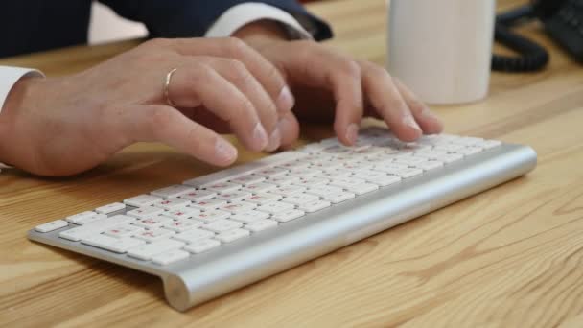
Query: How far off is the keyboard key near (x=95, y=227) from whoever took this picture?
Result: about 55 cm
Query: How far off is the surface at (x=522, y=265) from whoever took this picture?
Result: about 54 cm
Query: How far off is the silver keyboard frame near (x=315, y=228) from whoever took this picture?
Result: about 54 cm
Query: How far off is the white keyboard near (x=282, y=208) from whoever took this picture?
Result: about 56 cm
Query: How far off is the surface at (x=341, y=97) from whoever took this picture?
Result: about 70 cm
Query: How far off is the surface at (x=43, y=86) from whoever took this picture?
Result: about 67 cm
